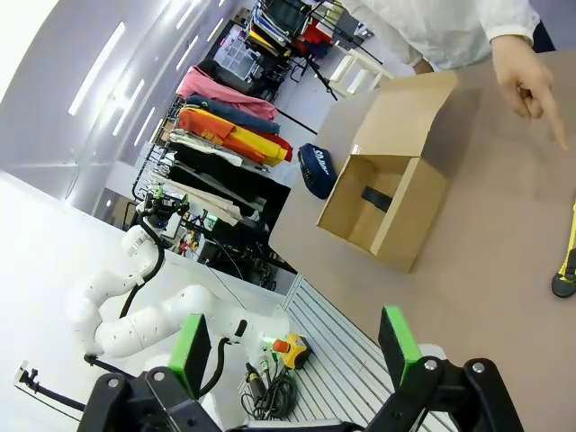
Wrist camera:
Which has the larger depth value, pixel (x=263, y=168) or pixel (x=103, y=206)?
pixel (x=103, y=206)
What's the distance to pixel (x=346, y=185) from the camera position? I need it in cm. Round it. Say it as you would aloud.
seventy-three centimetres
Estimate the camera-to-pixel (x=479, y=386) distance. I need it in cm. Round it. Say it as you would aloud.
nine centimetres
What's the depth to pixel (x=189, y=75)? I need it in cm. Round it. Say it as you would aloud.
one hundred ninety-eight centimetres
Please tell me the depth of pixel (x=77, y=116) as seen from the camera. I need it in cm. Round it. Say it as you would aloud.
two hundred eighty-six centimetres
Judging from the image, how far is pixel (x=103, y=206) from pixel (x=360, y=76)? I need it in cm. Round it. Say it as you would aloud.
four hundred ninety-eight centimetres
